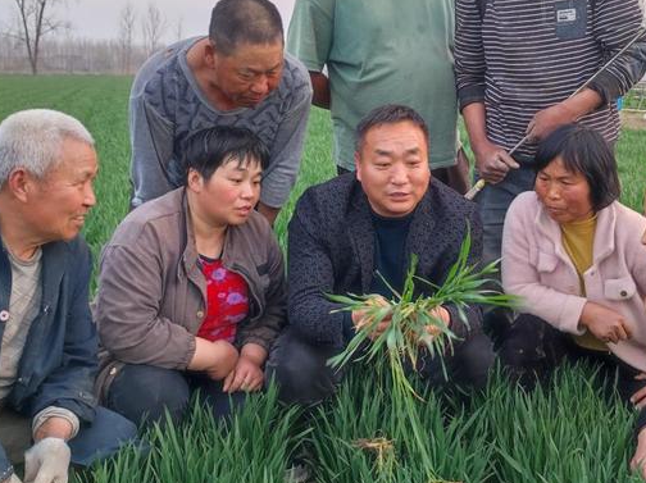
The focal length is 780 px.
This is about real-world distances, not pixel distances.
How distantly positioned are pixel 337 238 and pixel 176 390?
68 cm

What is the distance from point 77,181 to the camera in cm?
194

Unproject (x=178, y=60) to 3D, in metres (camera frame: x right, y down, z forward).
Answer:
(-0.51, -0.65, 2.82)

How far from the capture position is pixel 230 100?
9.16 ft

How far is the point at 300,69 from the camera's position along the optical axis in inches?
117

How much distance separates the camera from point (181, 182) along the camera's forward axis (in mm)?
2949

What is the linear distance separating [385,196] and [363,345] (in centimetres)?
50

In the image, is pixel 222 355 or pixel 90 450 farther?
pixel 222 355

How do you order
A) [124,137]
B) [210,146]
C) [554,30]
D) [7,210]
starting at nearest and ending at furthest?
[7,210] → [210,146] → [554,30] → [124,137]

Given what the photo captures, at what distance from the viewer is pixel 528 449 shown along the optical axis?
2.08 metres

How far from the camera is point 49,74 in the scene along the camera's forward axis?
243 ft

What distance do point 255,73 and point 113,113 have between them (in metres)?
20.3

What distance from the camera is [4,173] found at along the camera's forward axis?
1.90m

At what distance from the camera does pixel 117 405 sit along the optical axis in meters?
2.46

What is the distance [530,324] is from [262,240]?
3.20ft

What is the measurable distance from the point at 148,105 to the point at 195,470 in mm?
1345

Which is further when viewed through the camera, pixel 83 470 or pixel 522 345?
pixel 522 345

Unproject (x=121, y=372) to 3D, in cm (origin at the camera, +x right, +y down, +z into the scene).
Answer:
(-62, 40, 248)

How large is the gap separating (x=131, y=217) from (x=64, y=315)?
0.46 m

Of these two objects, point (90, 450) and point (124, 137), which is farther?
point (124, 137)

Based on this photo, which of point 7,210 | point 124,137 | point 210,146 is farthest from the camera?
point 124,137

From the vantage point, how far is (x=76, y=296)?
2.24m

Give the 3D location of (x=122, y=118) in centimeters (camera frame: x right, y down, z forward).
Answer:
(-503, -311, 1998)
